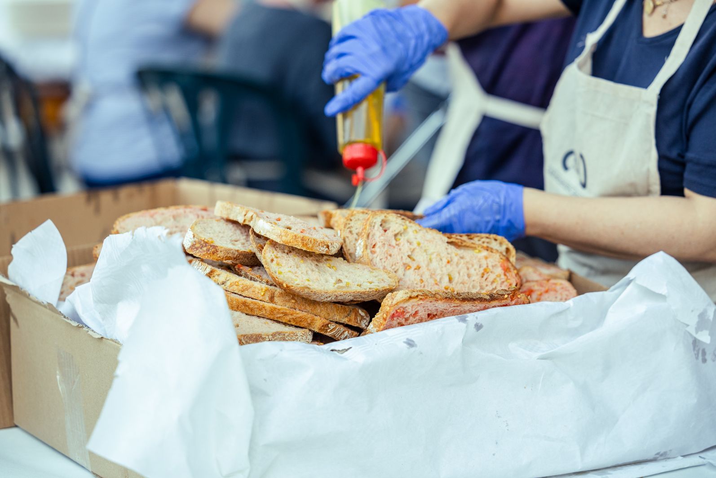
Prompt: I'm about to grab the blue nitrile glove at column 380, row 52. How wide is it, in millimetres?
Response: 91 mm

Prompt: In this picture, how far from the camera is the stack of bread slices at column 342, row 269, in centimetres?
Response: 95.3 cm

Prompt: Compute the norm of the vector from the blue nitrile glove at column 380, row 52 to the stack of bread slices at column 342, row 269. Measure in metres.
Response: 0.308 m

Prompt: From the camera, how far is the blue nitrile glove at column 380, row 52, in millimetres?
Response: 1136 mm

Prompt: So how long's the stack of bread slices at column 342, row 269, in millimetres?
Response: 460 mm

